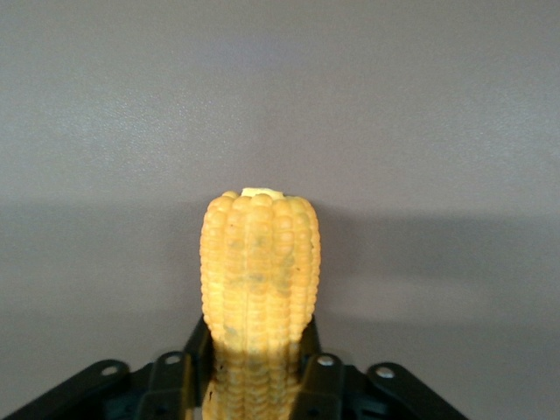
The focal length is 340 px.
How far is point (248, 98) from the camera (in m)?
0.158
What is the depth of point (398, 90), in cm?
15.4
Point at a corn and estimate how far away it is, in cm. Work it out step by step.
Position in the image: (259, 238)
Edge pixels: (202, 304), (314, 304)
Size in pixels = 314 − 202 = 112 px
Real size ≈ 4.5 cm
Distance from the camera = focal length × real size / size in pixels = 340 × 4.5 / 112 = 13.7 cm
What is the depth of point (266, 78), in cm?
15.7
